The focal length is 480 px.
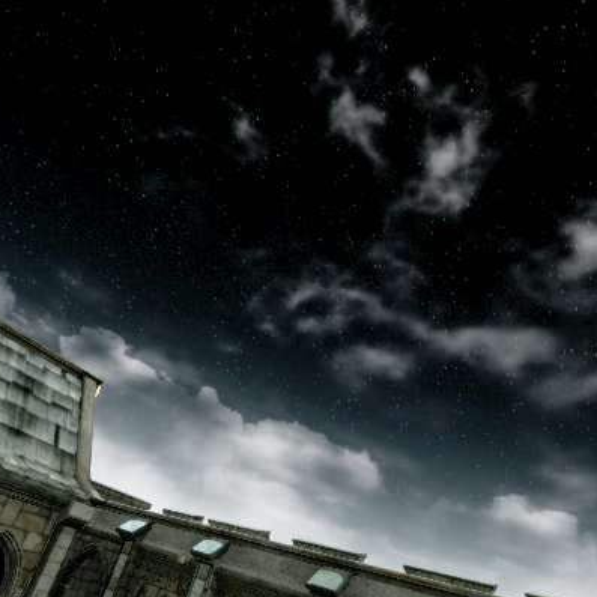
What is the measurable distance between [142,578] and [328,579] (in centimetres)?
641

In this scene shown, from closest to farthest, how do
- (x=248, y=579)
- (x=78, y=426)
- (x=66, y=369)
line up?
(x=248, y=579), (x=78, y=426), (x=66, y=369)

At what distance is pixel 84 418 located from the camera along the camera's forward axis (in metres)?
12.9

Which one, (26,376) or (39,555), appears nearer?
(39,555)

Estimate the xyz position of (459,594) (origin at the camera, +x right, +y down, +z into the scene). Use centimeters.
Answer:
(331, 616, 948)

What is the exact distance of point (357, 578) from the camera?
10.7 m

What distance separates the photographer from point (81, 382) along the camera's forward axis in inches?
540

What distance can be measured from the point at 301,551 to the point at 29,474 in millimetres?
6599

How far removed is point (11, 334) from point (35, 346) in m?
0.68

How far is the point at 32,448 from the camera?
35.7 ft

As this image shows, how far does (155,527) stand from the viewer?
47.0 feet

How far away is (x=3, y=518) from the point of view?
9628mm

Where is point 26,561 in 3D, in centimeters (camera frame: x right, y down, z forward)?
(-594, 580, 990)

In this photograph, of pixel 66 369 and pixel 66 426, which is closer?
pixel 66 426

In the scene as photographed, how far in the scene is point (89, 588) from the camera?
1587cm

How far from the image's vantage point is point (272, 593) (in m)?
11.3

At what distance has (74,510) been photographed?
10584 mm

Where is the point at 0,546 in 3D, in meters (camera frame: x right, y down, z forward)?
(-6.31, 5.31, 9.62)

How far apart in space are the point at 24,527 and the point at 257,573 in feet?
18.6

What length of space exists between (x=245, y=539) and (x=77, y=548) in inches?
264

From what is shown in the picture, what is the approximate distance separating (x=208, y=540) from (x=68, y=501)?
13.5ft

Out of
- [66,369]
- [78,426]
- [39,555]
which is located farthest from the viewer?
[66,369]
